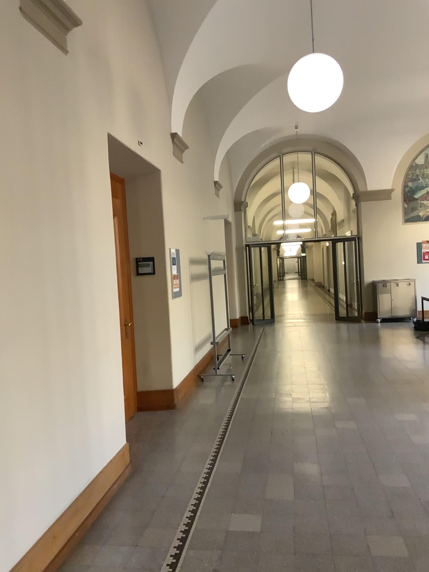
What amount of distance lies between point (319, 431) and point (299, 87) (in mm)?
3070

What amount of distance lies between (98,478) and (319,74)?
11.9ft

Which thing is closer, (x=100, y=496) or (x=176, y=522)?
(x=176, y=522)

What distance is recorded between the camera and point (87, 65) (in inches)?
134

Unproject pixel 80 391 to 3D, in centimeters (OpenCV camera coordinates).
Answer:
(-85, 71, 303)

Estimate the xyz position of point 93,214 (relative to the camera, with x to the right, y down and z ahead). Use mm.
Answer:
(-847, -462, 3371)

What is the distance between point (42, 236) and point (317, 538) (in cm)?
230

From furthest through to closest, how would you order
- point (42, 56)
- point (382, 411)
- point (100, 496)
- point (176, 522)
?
point (382, 411) → point (100, 496) → point (176, 522) → point (42, 56)

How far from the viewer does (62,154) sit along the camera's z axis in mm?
2943

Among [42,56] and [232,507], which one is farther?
[232,507]

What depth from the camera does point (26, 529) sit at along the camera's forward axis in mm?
2387

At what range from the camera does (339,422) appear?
4.52 meters

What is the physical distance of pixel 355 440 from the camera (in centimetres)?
408

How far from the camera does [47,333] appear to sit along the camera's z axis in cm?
263

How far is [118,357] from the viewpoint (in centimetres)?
381

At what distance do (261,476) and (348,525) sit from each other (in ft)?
2.72

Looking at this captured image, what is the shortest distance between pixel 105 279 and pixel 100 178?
75 centimetres

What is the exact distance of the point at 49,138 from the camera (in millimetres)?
2768

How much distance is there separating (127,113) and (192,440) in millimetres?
3011

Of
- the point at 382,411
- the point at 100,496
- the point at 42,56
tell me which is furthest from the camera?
the point at 382,411

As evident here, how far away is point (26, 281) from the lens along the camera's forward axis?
246 cm

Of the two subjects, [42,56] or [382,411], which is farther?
[382,411]

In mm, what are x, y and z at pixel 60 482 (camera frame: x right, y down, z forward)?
(-873, 1156, 2713)
